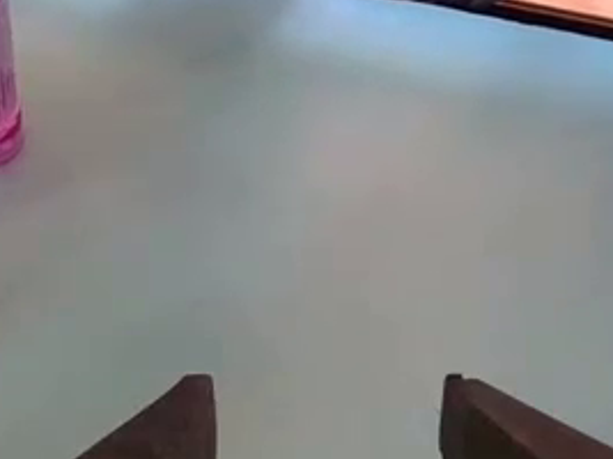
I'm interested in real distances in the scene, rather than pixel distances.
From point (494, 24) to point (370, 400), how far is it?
0.357 meters

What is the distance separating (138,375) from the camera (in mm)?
312

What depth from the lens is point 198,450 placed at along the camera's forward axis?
85 millimetres

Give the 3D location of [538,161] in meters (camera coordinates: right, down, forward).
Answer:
(0.150, -0.043, 0.496)

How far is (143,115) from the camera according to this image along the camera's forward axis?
454mm

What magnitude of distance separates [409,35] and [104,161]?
0.889ft

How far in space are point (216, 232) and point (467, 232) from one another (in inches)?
5.61

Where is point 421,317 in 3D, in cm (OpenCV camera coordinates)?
(5.6, 4.4, 37.0)

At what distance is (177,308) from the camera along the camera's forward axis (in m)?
0.344

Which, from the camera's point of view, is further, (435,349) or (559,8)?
(559,8)

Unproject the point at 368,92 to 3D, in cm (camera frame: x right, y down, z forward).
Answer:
(4.2, -9.3, 52.3)

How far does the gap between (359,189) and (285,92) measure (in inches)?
4.07

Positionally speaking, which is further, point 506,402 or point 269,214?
point 269,214

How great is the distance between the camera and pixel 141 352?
32.1 centimetres

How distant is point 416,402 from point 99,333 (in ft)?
0.473

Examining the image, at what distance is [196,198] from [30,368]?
0.138 m

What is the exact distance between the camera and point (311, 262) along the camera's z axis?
38.4 centimetres

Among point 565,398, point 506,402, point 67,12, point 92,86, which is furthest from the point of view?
point 67,12

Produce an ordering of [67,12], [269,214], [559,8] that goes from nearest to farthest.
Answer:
[269,214]
[67,12]
[559,8]

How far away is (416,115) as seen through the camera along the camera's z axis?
1.675ft

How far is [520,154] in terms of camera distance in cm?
49.9

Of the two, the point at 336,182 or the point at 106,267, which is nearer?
the point at 106,267

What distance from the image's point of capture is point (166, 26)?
54.1 cm
